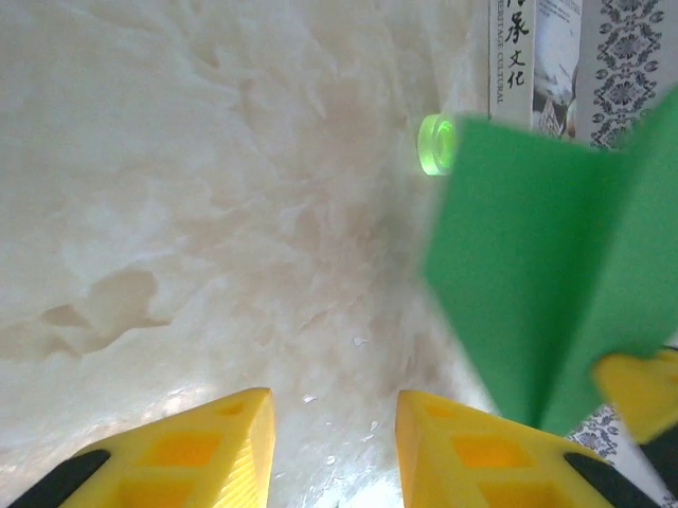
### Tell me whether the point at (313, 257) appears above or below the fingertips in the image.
Above.

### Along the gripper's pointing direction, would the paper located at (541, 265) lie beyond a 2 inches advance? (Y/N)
Y.

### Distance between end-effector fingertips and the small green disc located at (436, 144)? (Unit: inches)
10.1

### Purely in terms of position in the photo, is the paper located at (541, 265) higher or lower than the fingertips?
Higher.

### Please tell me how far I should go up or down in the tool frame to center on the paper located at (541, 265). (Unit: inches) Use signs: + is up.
-1.1

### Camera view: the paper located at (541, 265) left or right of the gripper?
right

